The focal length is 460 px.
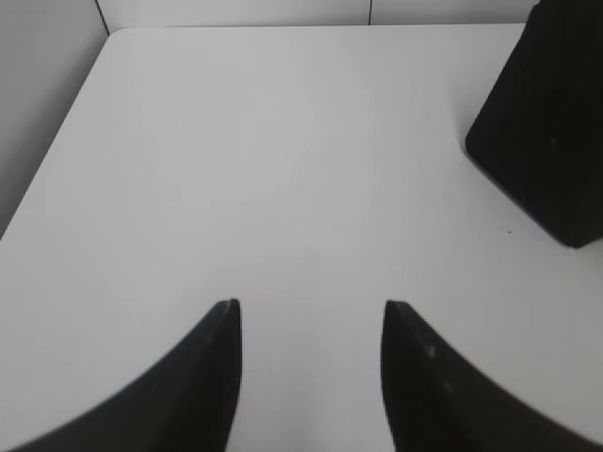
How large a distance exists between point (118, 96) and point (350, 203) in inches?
12.70

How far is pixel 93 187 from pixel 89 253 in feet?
0.272

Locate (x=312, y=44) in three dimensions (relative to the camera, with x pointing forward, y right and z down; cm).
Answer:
(64.0, 1.5, -22.8)

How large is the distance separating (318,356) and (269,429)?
6.1 centimetres

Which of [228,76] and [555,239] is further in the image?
[228,76]

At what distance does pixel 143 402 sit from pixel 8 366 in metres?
0.339

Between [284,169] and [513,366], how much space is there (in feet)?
0.883

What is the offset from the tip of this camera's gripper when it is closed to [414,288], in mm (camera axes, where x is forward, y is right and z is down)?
(263, 90, 29)

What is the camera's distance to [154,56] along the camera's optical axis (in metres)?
0.629

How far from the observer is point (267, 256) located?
40.5cm

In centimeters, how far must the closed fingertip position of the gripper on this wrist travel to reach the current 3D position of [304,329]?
24.8

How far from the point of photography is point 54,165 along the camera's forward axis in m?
0.482

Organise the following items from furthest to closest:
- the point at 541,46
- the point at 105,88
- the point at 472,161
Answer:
the point at 105,88 > the point at 472,161 > the point at 541,46

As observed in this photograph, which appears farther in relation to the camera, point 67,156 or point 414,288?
point 67,156

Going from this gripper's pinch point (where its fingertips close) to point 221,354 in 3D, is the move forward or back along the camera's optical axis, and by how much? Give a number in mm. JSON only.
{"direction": "back", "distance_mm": 24}

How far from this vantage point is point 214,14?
2.210 feet

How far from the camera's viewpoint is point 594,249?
405mm

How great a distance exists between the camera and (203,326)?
0.329ft

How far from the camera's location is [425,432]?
8.4 cm

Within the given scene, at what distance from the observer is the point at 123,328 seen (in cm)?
36.1

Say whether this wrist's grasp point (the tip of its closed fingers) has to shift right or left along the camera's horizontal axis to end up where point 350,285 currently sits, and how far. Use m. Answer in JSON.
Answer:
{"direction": "right", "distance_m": 0.038}

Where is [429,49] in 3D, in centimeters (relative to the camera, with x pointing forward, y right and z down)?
(62.6, 17.1, -21.6)

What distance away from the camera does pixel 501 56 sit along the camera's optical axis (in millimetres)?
608

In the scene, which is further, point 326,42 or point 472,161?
point 326,42

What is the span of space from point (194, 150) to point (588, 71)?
36.1cm

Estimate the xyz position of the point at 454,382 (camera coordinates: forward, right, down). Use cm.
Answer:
(8.1, 2.6, 3.0)

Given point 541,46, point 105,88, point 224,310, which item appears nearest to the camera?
point 224,310
